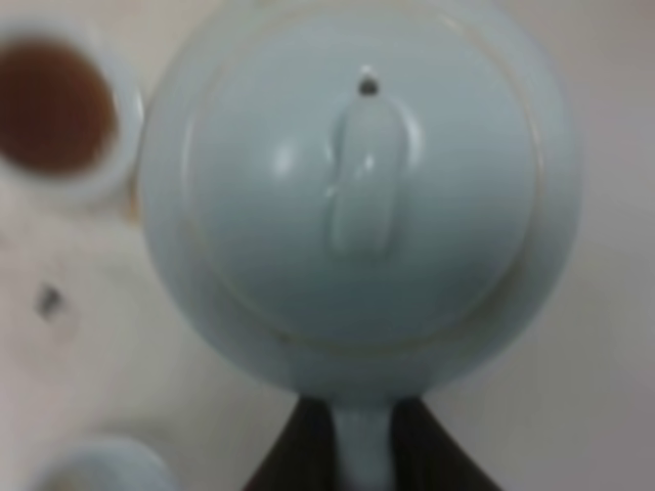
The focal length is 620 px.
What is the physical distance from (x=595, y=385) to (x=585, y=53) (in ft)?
0.555

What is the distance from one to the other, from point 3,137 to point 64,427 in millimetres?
113

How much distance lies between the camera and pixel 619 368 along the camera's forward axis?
0.319 m

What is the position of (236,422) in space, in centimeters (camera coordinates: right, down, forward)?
(-4.4, 8.4, 30.0)

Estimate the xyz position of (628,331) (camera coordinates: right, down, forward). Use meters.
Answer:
(0.148, 0.042, 0.313)

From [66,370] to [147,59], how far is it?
13.0cm

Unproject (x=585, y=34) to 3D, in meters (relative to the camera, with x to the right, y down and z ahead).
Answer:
(0.125, -0.104, 0.307)

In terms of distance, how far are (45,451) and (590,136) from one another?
0.282 metres

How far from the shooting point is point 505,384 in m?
0.365

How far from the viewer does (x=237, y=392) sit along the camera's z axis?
30.0 cm

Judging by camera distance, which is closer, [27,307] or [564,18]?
[27,307]

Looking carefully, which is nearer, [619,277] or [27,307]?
[27,307]

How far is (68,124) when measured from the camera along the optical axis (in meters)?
0.240

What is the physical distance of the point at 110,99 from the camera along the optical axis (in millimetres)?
250

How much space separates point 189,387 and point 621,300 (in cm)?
21.4

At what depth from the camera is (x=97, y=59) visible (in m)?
0.246

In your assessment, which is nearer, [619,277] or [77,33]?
[77,33]

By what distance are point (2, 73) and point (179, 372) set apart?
13.9 cm

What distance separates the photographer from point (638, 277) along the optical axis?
1.003 ft

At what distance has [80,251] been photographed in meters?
0.250

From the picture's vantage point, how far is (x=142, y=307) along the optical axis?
267 millimetres
